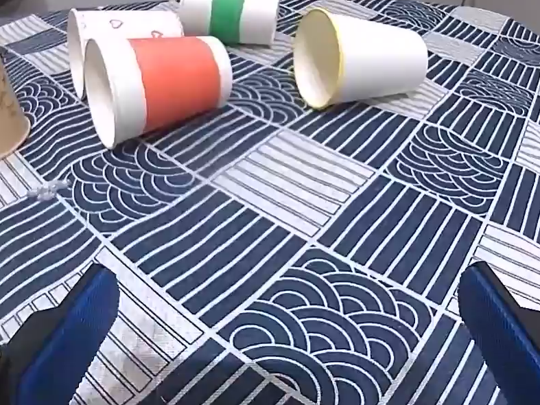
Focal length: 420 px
Q1. The orange-and-white paper cup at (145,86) narrower than 3 centimetres?
1. No
2. Yes
A1. 1.

Q2. Horizontally speaking, does the orange-and-white paper cup need to move left or right to be in the middle of the image?
1. left
2. right
A2. 2.

